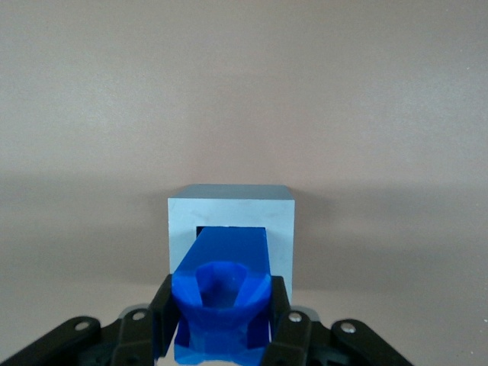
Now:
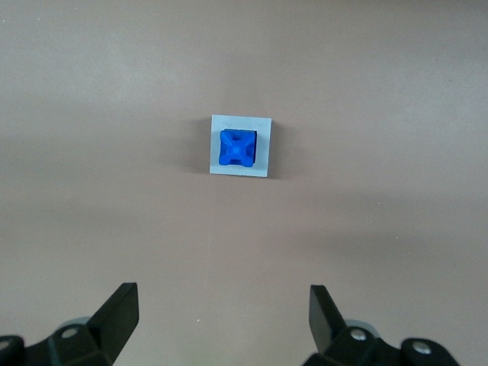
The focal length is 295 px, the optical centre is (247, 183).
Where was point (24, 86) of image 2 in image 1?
out of view
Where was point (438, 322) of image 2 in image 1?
out of view
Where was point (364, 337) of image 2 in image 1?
on the gripper
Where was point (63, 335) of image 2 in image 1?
on the gripper
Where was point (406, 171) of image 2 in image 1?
out of view
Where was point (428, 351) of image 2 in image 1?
on the gripper
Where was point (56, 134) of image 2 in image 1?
out of view
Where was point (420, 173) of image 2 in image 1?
out of view
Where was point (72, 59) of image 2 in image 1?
out of view
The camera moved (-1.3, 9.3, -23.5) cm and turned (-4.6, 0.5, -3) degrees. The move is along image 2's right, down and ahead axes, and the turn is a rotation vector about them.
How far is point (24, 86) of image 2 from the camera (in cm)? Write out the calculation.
In image 1: out of view, so can't triangulate
Estimated depth ~ 51.7 cm
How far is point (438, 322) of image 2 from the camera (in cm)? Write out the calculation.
In image 1: out of view, so can't triangulate
Estimated depth ~ 59.2 cm
